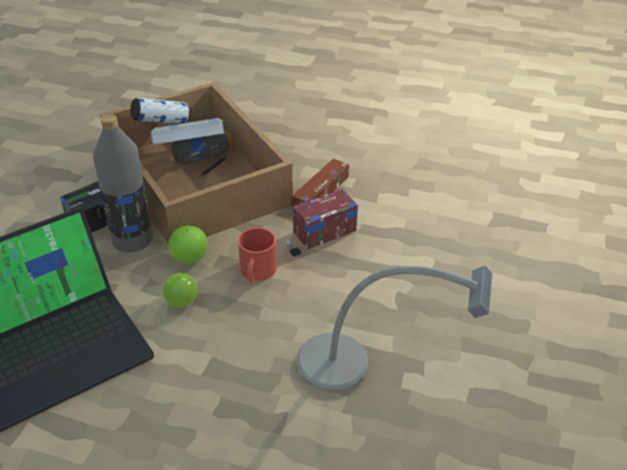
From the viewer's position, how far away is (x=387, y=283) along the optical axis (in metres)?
1.579

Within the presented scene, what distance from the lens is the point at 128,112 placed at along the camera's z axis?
1844 millimetres

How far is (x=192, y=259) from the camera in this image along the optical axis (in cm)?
158.2

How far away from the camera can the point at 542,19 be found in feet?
8.172

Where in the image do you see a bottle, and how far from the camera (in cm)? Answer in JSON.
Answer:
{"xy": [121, 188], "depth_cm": 152.5}

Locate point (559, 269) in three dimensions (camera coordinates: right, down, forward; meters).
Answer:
(0.521, 0.073, 1.616)

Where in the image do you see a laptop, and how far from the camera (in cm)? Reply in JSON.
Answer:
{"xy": [58, 318], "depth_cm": 147.9}

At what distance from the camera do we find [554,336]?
147.8 centimetres

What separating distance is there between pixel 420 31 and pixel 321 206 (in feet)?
3.330

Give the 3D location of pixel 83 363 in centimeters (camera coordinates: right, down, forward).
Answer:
(-42.0, 23.6, 139.9)

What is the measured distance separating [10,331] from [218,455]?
0.489 metres

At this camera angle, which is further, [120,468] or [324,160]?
[324,160]

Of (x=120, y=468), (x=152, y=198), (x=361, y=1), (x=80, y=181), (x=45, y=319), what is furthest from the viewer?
(x=361, y=1)

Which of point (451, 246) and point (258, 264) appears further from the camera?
point (451, 246)

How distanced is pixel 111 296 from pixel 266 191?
1.338ft

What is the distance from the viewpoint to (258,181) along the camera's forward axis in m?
1.663

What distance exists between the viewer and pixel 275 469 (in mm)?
1256

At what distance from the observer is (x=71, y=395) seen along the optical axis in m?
1.349

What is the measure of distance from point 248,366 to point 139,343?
8.32 inches
